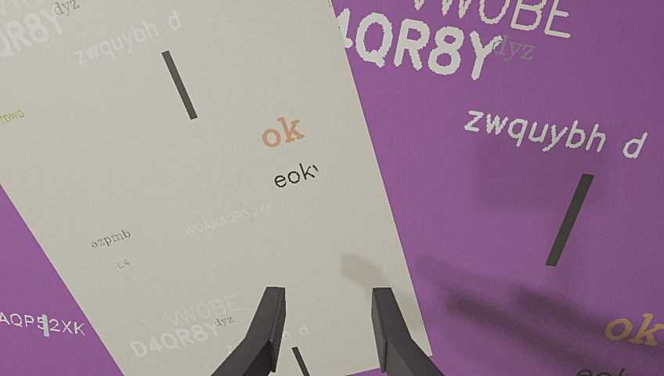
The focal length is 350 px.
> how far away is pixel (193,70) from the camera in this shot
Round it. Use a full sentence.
The z-distance from the camera to pixel (193,70) is 18 centimeters.
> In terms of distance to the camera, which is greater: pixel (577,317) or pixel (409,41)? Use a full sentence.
Comparing pixel (409,41) and pixel (577,317), the more distant object is pixel (577,317).
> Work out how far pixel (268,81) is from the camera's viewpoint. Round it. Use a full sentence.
Pixel (268,81) appears at a camera distance of 18 centimeters.
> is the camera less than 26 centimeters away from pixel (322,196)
yes
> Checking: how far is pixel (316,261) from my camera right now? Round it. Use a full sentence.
The image puts pixel (316,261) at a depth of 21 centimeters.
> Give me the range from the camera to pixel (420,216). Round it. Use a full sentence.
Looking through the camera, pixel (420,216) is about 20 centimeters away.
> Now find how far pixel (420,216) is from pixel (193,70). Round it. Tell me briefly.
Straight-line distance, pixel (193,70) to pixel (420,216): 15 centimeters.
